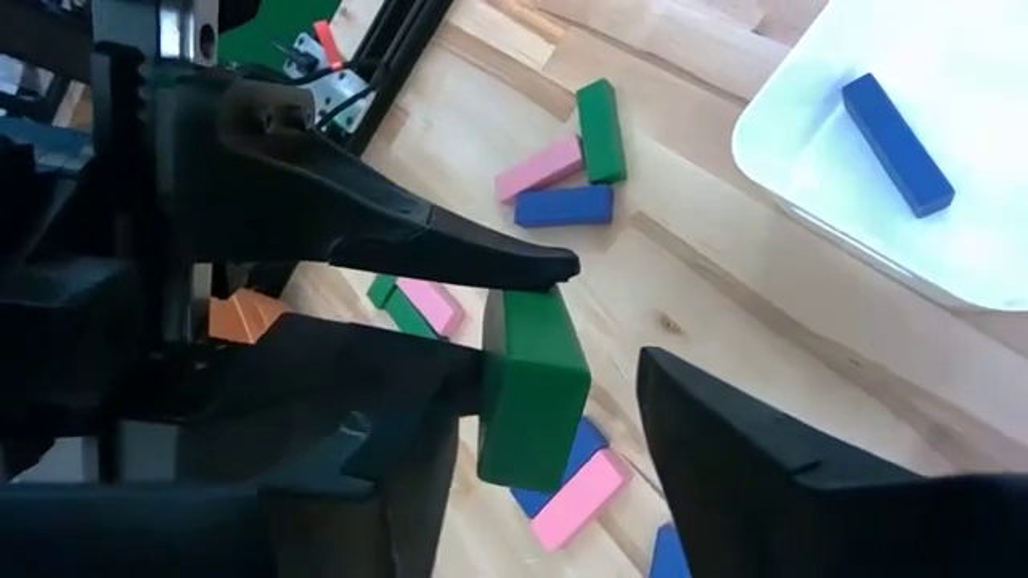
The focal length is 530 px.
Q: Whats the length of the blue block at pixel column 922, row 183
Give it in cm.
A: Roughly 7.8 cm.
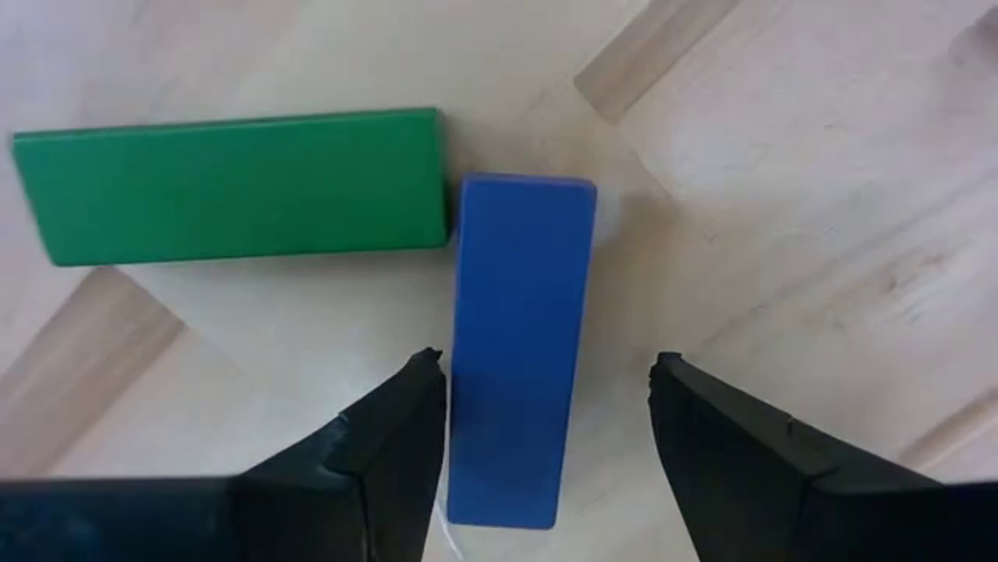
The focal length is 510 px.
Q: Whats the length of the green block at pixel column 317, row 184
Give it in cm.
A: Roughly 7.5 cm.
